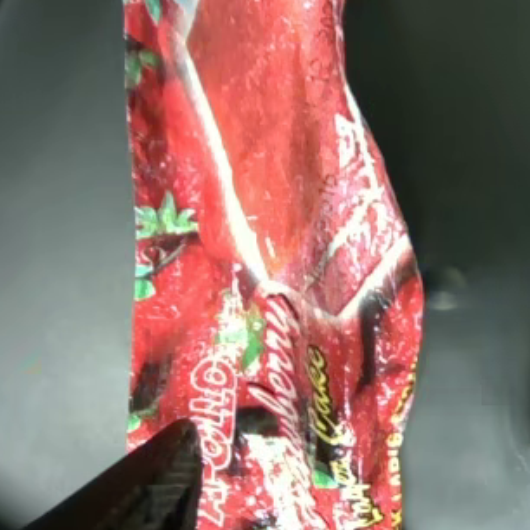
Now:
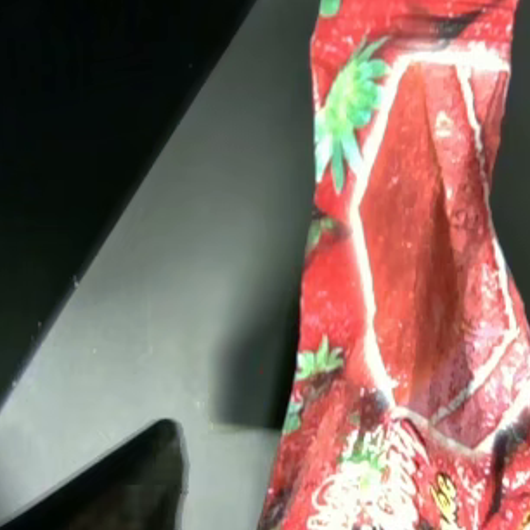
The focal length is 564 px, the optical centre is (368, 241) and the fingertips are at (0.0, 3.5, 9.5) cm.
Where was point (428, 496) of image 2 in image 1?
[303, 371]
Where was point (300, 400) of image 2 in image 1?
[148, 263]
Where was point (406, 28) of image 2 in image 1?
out of view
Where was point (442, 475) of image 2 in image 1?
[312, 347]
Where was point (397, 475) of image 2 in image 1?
[276, 353]
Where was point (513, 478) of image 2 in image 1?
[385, 350]
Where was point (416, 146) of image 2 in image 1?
out of view
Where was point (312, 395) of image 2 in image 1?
[163, 259]
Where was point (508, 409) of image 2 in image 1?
[371, 273]
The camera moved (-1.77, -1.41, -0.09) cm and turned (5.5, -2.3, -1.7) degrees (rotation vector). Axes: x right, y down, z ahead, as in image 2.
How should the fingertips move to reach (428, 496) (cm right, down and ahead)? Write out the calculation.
Match in image 1: (303, 371)
Lens distortion: small
Corrected for the turn = (303, 371) rotated by (-5.5, 2.3, 1.7) degrees = (320, 427)
Shift in x = 320 - 428 = -108 px
Pixels from centre = 320 - 368 = -48 px
Depth = (focal length × move right - pixels from centre × move ahead) / shift = (564 × (-1.77) - (-48) × (-0.09)) / (-108) = (-998.28 - 4.32) / (-108) = -1002.6 / (-108) = 9.3 cm
Right of the camera = (x - centre x) × depth / focal length = (428 - 368) × 9.3 / 564 = 1.0 cm
Down from the camera = (y - centre y) × depth / focal length = (496 - 241) × 9.3 / 564 = 4.2 cm
Offset = (right, down, depth) - fingertips = (1.0, 4.2, 9.3) - (0.0, 3.5, 9.5) = (1.0, 0.7, -0.2) cm
Is that point where the fingertips would close? yes
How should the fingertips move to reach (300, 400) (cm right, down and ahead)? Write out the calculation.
Match in image 1: (148, 263)
Lens distortion: small
Corrected for the turn = (148, 263) rotated by (-5.5, 2.3, 1.7) degrees = (171, 311)
Shift in x = 171 - 300 = -129 px
Pixels from centre = 171 - 368 = -197 px
Depth = (focal length × move right - pixels from centre × move ahead) / shift = (564 × (-1.77) - (-197) × (-0.09)) / (-129) = (-998.28 - 17.73) / (-129) = -1016.01 / (-129) = 7.9 cm
Right of the camera = (x - centre x) × depth / focal length = (300 - 368) × 7.9 / 564 = -1.0 cm
Down from the camera = (y - centre y) × depth / focal length = (400 - 241) × 7.9 / 564 = 2.2 cm
Offset = (right, down, depth) - fingertips = (-1.0, 2.2, 7.9) - (0.0, 3.5, 9.5) = (-1.0, -1.3, -1.6) cm
Is that point where the fingertips would close? maybe
